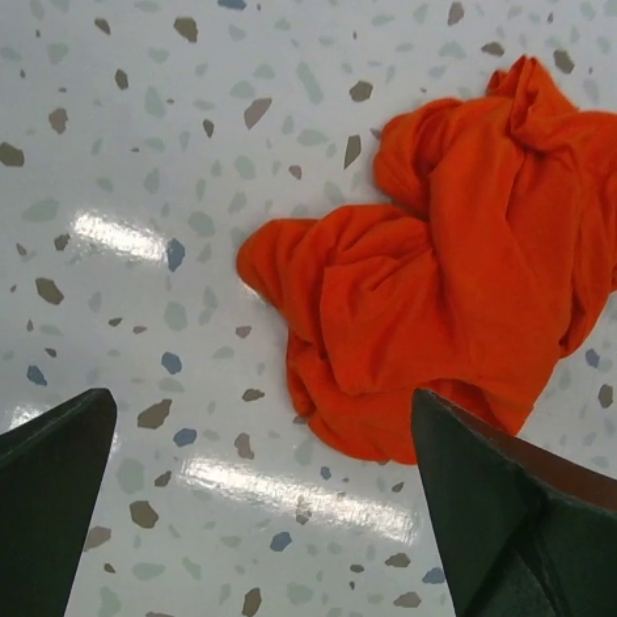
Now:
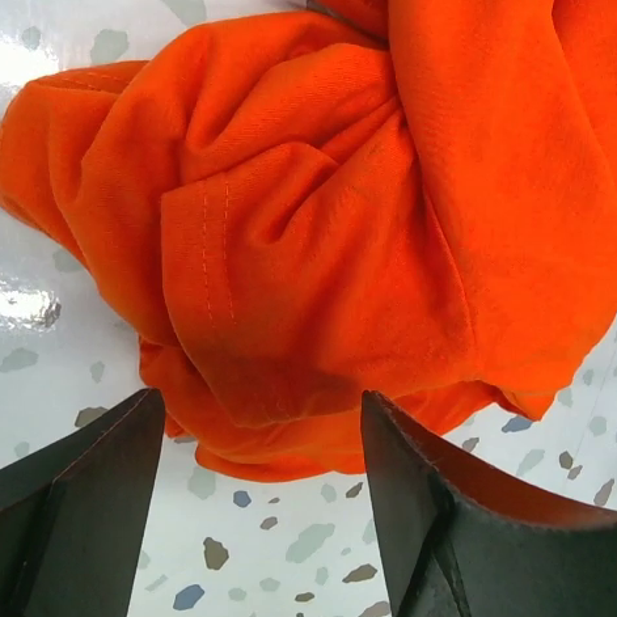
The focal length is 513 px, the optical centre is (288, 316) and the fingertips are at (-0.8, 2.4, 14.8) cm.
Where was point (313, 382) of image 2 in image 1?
[385, 364]
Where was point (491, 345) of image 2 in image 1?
[478, 362]
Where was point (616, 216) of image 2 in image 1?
[542, 306]
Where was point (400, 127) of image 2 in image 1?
[432, 253]
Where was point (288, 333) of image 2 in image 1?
[376, 336]
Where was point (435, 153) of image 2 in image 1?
[448, 265]
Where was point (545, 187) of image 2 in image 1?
[503, 288]
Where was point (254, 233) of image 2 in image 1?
[364, 287]
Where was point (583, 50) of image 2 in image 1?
[521, 230]
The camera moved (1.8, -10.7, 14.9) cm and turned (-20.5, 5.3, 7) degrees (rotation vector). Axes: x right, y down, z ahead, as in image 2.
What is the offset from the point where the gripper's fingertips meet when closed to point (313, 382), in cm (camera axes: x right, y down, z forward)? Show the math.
In image 1: (385, 364)
Lens distortion: small
Without the rotation = (385, 364) rotated by (20.5, -5.3, -7) degrees = (332, 168)
Disparity in y = 168 - 382 = -214 px
Pixels from centre = 168 - 316 = -148 px
Depth = (focal length × move down - pixels from centre × move ahead) / disparity = (513 × (-10.7) - (-148) × 14.9) / (-214) = (-5489.1 - (-2205.2)) / (-214) = -3283.9 / (-214) = 15.3 cm
Right of the camera = (x - centre x) × depth / focal length = (313 - 288) × 15.3 / 513 = 0.7 cm
Down from the camera = (y - centre y) × depth / focal length = (382 - 316) × 15.3 / 513 = 2.0 cm
From the fingertips = (right, down, depth) - fingertips = (0.7, 2.0, 15.3) - (-0.8, 2.4, 14.8) = (1.5, -0.4, 0.5) cm
Is that point where the fingertips would close? maybe
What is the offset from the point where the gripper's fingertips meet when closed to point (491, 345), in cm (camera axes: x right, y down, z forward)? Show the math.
In image 1: (478, 362)
Lens distortion: small
Without the rotation = (478, 362) rotated by (20.5, -5.3, -7) degrees = (425, 155)
Disparity in y = 155 - 345 = -190 px
Pixels from centre = 155 - 316 = -161 px
Depth = (focal length × move down - pixels from centre × move ahead) / disparity = (513 × (-10.7) - (-161) × 14.9) / (-190) = (-5489.1 - (-2398.9)) / (-190) = -3090.2 / (-190) = 16.3 cm
Right of the camera = (x - centre x) × depth / focal length = (491 - 288) × 16.3 / 513 = 6.5 cm
Down from the camera = (y - centre y) × depth / focal length = (345 - 316) × 16.3 / 513 = 0.9 cm
From the fingertips = (right, down, depth) - fingertips = (6.5, 0.9, 16.3) - (-0.8, 2.4, 14.8) = (7.3, -1.5, 1.5) cm
Is that point where the fingertips would close? no
